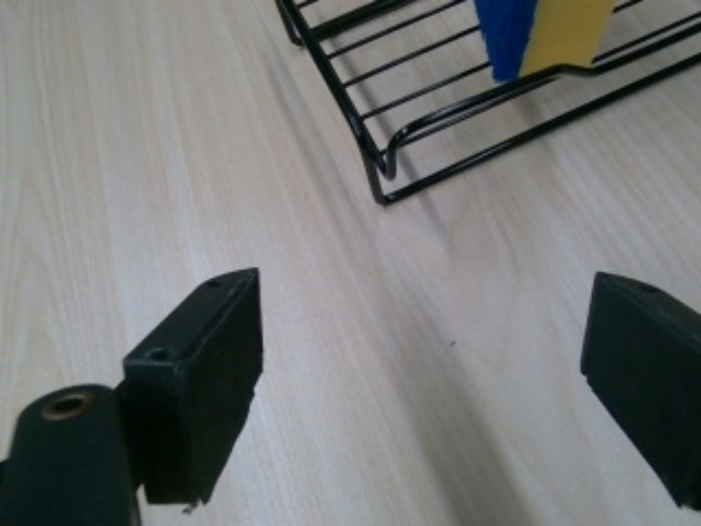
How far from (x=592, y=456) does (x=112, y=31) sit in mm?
317

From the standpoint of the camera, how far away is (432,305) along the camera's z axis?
0.176m

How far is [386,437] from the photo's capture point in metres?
0.160

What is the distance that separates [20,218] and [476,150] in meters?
0.213

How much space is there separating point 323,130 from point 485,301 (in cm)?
10.8

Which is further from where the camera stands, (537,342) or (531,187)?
(531,187)

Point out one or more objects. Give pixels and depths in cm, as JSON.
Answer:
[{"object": "sponge", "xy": [542, 33], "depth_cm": 15.0}]

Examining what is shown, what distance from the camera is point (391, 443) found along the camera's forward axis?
0.522ft

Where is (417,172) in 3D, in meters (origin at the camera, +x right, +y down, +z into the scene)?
(0.028, -0.038, 0.201)

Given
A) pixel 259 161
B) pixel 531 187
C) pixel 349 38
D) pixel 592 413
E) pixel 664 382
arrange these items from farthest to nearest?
pixel 349 38, pixel 259 161, pixel 531 187, pixel 592 413, pixel 664 382

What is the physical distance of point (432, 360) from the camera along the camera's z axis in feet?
0.551

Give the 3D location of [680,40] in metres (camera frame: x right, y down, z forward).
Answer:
(0.145, -0.098, 0.200)

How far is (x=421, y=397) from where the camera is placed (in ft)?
0.536

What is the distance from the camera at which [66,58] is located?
0.276 m

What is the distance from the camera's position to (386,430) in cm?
16.1

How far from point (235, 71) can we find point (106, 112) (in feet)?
0.231

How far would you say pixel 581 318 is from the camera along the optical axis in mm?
164

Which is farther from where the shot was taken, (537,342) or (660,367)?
(537,342)
